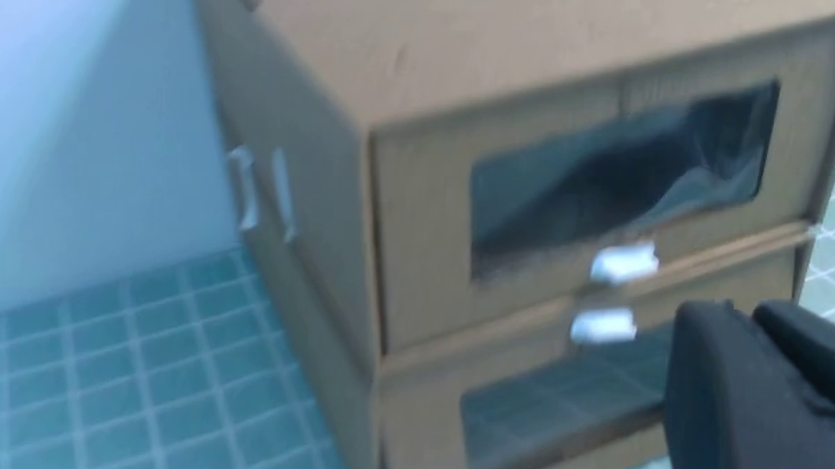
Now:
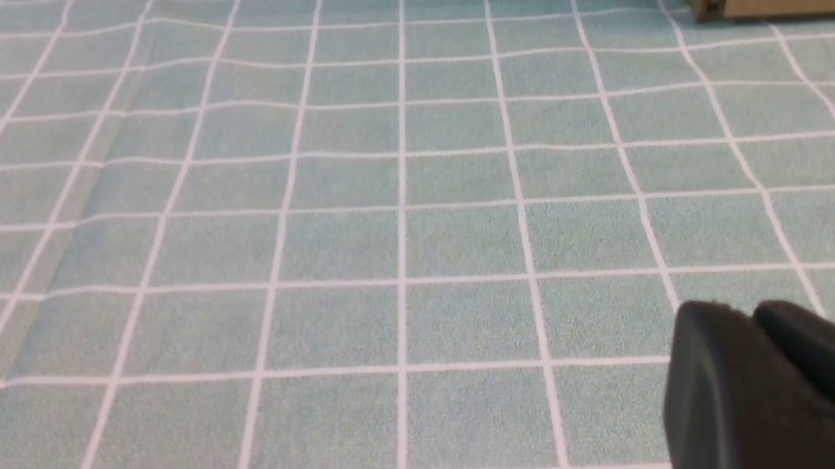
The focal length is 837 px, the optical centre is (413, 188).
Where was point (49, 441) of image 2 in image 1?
out of view
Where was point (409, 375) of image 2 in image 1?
out of view
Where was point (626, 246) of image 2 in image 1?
out of view
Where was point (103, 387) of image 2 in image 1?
out of view
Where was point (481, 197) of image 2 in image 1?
out of view
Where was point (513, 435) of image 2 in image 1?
out of view
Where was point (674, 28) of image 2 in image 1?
out of view
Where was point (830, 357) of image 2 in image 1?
on the gripper
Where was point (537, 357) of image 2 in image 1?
out of view
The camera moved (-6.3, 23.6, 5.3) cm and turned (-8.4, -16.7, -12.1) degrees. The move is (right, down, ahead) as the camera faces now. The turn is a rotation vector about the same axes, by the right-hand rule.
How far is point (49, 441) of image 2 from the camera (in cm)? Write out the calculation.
Same point in image 1: out of view, so can't triangulate
Depth ≈ 26.5 cm
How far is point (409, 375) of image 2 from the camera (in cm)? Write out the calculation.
Same point in image 1: out of view, so can't triangulate
Depth ≈ 27.9 cm
